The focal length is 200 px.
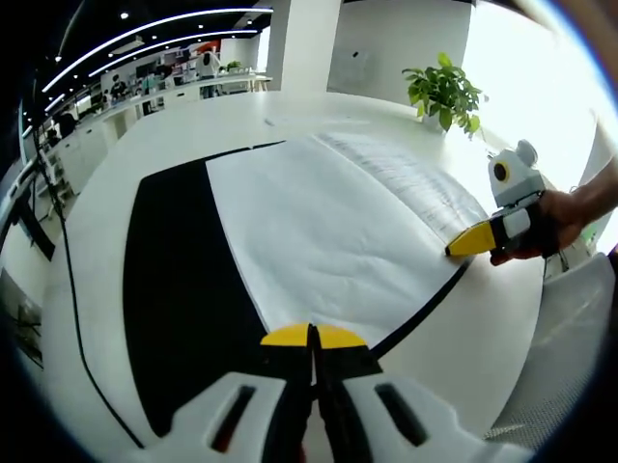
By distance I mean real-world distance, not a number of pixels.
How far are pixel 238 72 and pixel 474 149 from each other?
15.023 feet

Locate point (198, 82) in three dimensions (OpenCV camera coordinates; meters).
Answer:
(-1.485, -1.951, 1.816)

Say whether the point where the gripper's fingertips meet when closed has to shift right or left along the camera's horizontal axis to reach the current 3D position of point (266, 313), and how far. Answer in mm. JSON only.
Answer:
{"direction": "left", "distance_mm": 33}

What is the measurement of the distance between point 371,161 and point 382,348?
0.251 meters

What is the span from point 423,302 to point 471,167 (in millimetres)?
530

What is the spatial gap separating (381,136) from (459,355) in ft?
1.468

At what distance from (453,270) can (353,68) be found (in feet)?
11.517

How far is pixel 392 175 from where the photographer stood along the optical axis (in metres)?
0.263

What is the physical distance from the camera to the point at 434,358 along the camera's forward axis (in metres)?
0.108

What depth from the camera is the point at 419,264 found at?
0.531ft

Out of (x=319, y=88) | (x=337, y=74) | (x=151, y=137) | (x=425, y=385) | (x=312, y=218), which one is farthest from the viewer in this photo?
(x=337, y=74)

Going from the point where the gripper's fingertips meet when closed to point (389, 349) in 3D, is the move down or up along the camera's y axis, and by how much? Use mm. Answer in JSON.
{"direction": "down", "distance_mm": 22}

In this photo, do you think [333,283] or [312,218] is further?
[312,218]

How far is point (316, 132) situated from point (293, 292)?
1.117ft

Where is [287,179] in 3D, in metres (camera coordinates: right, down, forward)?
(-0.029, -0.060, 0.232)

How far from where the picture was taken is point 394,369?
10.4 cm

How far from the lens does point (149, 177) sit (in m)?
0.223

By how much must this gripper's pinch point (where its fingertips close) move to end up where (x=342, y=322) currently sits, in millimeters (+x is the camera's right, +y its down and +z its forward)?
(17, 2, 9)

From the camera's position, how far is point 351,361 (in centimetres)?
6.7

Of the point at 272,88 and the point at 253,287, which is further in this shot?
the point at 272,88

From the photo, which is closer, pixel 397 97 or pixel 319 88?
pixel 397 97

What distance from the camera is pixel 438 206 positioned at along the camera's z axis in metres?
0.225

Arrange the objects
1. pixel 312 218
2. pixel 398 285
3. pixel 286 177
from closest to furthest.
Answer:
pixel 398 285
pixel 312 218
pixel 286 177

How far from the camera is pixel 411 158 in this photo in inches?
13.17

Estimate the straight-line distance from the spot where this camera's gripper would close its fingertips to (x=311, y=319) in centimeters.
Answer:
1.0

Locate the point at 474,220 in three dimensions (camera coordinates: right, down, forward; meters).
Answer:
(0.226, -0.015, 0.216)

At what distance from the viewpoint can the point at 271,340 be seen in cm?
8.5
